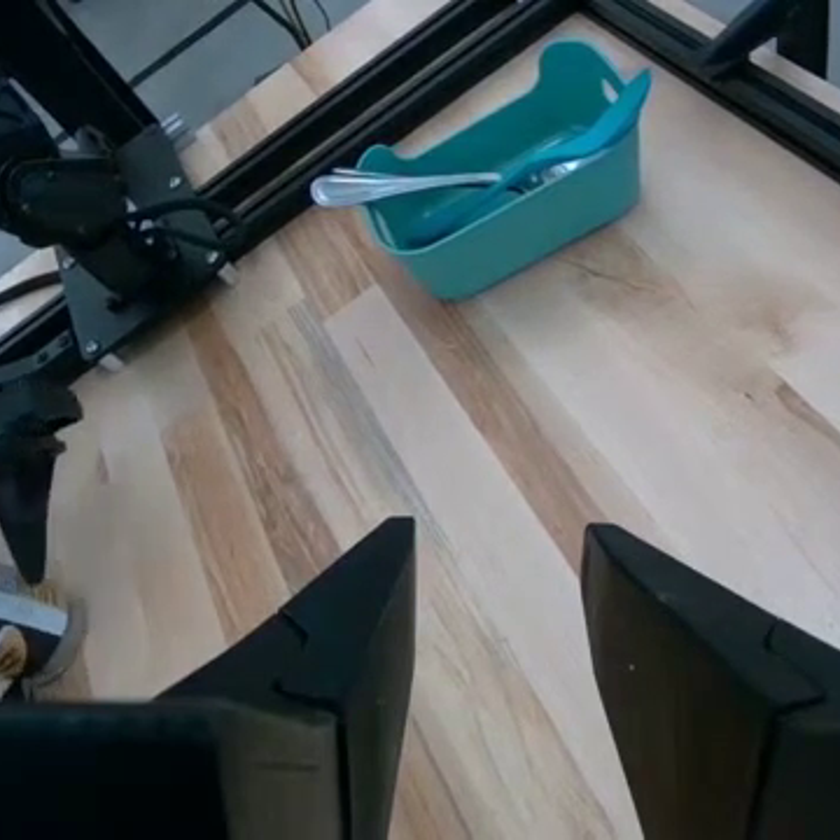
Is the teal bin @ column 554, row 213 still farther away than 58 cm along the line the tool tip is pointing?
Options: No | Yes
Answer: No
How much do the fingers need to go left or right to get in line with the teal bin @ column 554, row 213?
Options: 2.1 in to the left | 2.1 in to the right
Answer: 2.1 in to the right
